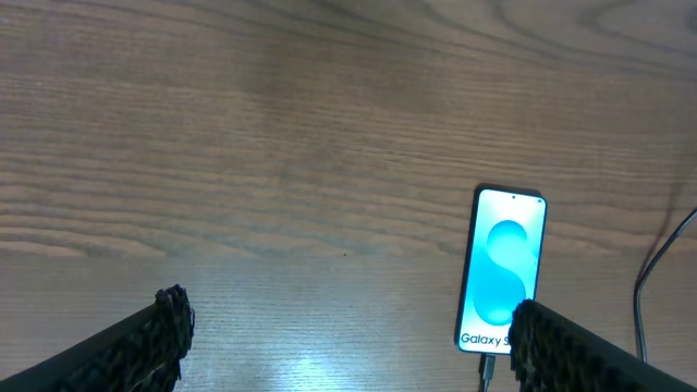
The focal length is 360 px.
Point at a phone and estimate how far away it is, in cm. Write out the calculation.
Position in the image: (509, 208)
Edge pixels: (490, 353), (512, 188)
Size in pixels = √((512 − 490)² + (353 − 188)²) = 166 px
True size ≈ 16.1 cm
Depth = focal length × true size / size in pixels = 360 × 16.1 / 166 = 34.9 cm
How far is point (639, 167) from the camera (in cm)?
38.2
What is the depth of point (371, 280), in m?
0.327
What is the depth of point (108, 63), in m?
0.287
